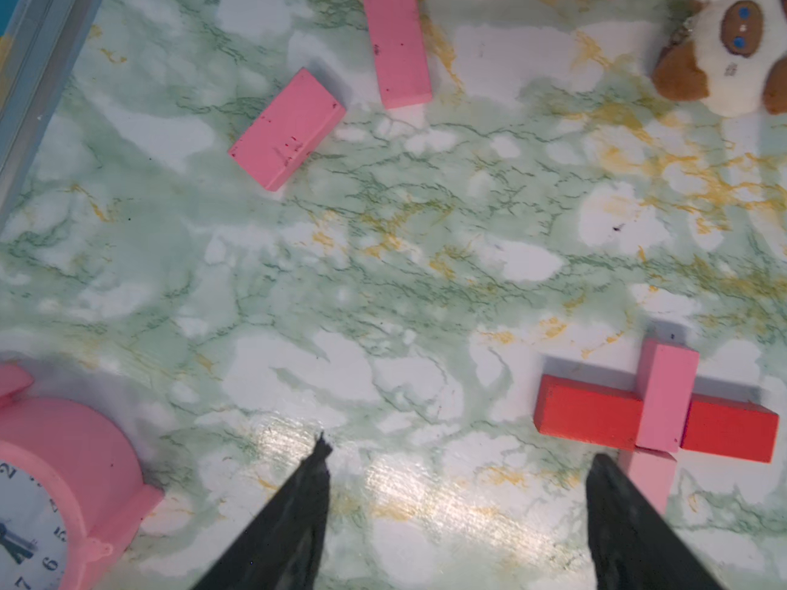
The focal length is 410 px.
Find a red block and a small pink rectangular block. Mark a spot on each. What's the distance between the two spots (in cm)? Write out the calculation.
Red block: at (729, 427), depth ≈ 26.0 cm
Small pink rectangular block: at (300, 116), depth ≈ 22.0 cm
Difference across the image ≈ 31.2 cm
Depth difference = 26.0 − 22.0 = 4.0 cm
Total distance = √(difference across the image² + depth difference²) = √(31.2² + 4.0²) = 31.5 cm
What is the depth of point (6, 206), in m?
0.222
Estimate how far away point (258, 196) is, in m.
0.234
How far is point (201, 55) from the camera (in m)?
0.228
